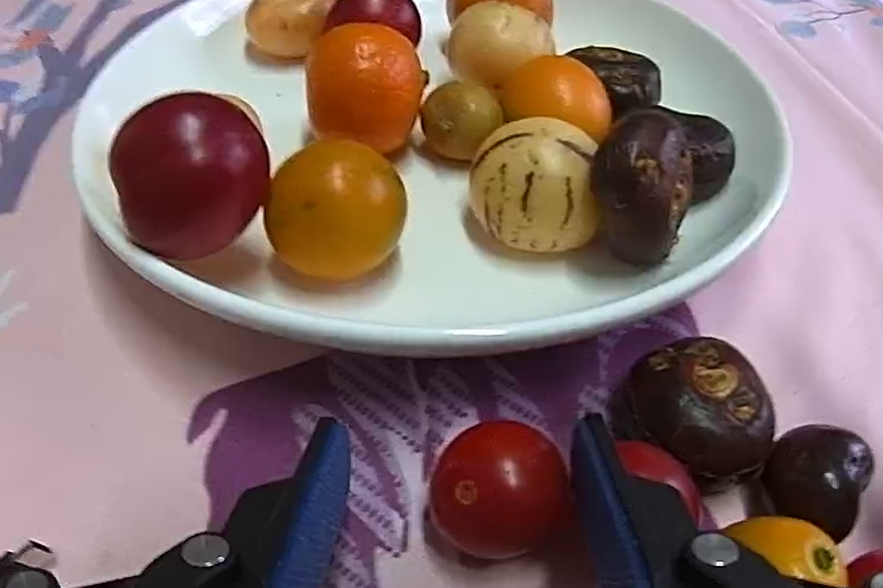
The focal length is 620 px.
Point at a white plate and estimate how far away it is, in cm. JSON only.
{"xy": [455, 295], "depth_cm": 16.9}
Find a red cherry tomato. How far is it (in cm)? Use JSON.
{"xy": [499, 484], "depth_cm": 11.4}
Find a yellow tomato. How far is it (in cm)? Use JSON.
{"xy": [800, 552], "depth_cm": 9.6}
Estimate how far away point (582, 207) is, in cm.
16.2
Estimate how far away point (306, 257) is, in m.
0.150
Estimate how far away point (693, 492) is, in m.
0.120
